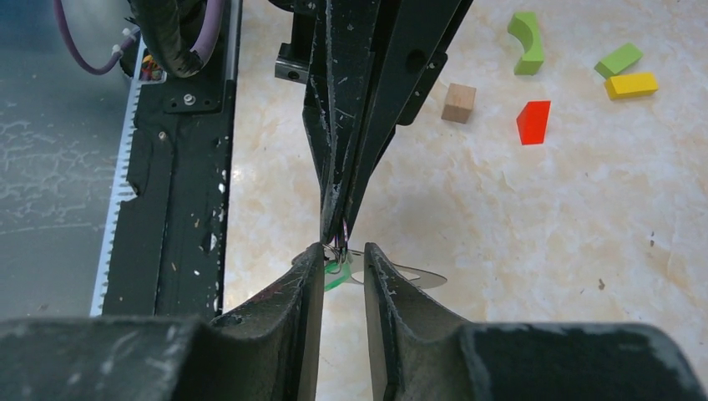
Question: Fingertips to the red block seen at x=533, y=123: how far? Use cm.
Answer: 34.1 centimeters

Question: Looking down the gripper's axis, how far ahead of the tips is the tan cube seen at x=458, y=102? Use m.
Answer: 0.261 meters

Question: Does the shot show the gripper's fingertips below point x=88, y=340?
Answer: no

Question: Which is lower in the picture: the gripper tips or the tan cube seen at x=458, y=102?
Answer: the gripper tips

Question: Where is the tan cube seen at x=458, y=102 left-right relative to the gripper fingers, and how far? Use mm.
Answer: right by 120 millimeters

